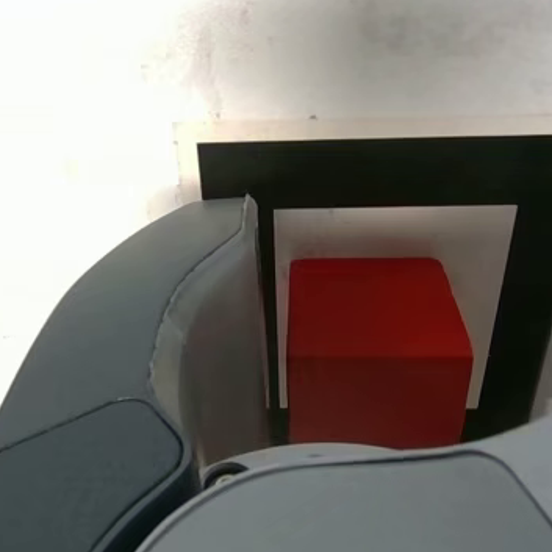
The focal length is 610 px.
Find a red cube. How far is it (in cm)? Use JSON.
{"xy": [380, 352], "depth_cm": 12.6}
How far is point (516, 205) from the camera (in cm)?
15.3
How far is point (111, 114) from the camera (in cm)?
14.7
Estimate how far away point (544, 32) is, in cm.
13.2
